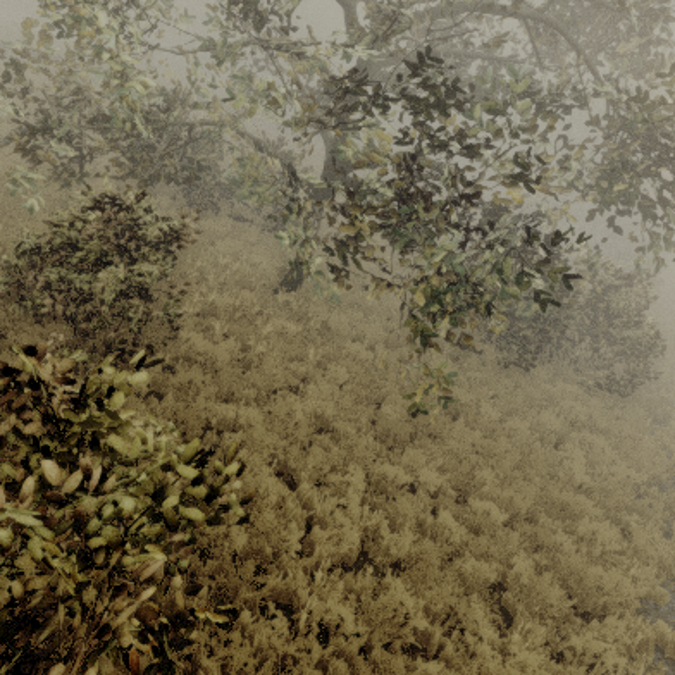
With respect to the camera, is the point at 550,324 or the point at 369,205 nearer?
the point at 369,205

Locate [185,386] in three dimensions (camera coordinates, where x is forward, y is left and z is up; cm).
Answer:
(837, 233, -72)

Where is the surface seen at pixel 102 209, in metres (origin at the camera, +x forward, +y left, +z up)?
(7.56, 3.36, 1.84)

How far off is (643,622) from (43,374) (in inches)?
328

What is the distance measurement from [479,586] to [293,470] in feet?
9.34

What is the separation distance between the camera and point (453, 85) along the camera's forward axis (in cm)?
614

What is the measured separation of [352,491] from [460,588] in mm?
1777

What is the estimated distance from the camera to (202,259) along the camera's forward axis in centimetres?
1259

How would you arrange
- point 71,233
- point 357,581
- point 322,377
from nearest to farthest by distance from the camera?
1. point 357,581
2. point 71,233
3. point 322,377

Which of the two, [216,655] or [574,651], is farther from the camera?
[574,651]

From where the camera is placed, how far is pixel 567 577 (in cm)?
843

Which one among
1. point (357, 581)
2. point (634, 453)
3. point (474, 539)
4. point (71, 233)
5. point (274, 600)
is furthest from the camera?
point (634, 453)

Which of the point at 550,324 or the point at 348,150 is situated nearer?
the point at 348,150

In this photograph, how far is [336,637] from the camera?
6155 millimetres

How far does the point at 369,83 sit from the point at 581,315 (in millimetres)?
11961

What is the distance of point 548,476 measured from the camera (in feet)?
36.2

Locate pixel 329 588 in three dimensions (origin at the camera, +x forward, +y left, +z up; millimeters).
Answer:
(6620, 106, -2828)

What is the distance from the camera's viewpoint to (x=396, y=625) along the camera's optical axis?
6235mm

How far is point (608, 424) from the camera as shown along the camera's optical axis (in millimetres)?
14279

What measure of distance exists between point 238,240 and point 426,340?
10064mm

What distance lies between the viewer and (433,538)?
826 centimetres

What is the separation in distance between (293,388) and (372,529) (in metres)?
3.05
